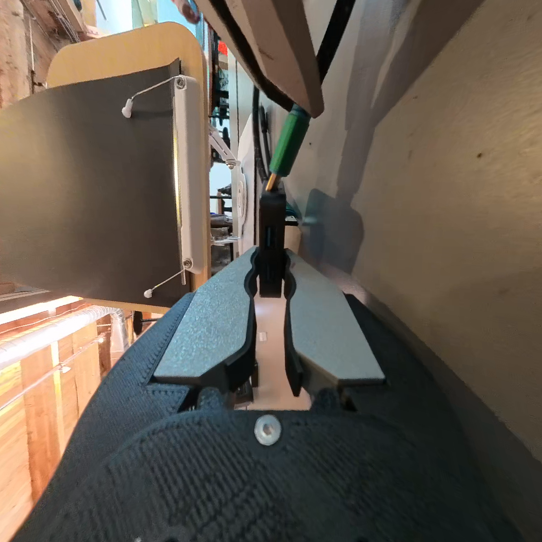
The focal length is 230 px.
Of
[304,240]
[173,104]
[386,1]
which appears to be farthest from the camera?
[173,104]

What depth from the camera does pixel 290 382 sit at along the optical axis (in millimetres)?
80

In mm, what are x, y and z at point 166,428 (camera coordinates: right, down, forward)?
(-23, 35, 50)

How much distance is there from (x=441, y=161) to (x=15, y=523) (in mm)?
5694

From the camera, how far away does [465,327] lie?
0.064 m

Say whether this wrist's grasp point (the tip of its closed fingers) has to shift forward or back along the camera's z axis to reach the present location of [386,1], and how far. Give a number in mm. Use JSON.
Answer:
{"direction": "back", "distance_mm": 66}

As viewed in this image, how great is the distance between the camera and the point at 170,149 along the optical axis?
26.7 centimetres

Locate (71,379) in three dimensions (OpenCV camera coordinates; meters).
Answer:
(-3.807, 2.075, 4.335)

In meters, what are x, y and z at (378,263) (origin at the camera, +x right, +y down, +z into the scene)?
(0.045, -0.003, 0.096)

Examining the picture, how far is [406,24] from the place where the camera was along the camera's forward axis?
0.079 metres

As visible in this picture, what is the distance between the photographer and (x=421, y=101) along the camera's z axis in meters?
0.075

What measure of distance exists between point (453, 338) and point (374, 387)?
1.13 inches

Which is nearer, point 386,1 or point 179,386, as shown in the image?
point 179,386

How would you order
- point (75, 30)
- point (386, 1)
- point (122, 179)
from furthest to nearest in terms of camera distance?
point (75, 30)
point (122, 179)
point (386, 1)

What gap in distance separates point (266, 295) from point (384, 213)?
0.073 metres

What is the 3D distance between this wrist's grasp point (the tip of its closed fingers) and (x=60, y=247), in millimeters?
382

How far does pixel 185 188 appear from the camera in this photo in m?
0.251

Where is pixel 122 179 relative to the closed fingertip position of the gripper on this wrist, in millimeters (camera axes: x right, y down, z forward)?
(-192, -103, 141)

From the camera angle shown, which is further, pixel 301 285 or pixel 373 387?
pixel 301 285

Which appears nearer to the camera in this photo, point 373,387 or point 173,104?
point 373,387

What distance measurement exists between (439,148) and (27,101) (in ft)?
1.696

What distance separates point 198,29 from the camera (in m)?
3.048

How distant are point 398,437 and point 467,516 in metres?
0.013

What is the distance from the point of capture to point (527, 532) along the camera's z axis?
2.07 inches

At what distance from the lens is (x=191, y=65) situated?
0.248 m

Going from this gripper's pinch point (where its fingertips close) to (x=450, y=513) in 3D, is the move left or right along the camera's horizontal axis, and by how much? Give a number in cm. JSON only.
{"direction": "right", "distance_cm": 3.2}

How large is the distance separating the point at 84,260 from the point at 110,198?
0.108 m
